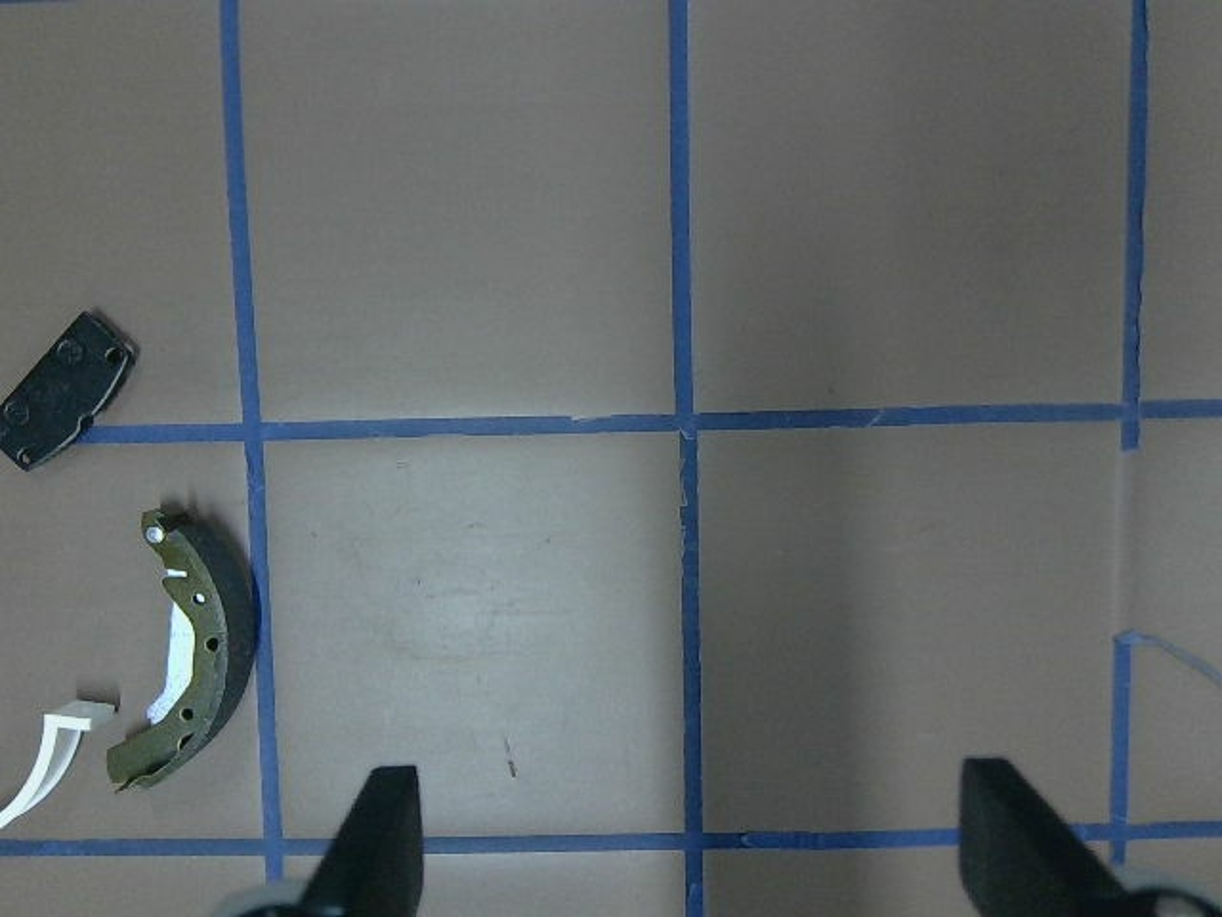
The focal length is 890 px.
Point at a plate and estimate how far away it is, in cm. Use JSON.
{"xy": [67, 386], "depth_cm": 47.6}
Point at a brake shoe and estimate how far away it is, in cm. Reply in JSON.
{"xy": [189, 648], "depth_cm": 48.4}
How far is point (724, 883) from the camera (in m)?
0.51
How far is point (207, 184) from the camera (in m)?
0.48
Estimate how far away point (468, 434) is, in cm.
48.7
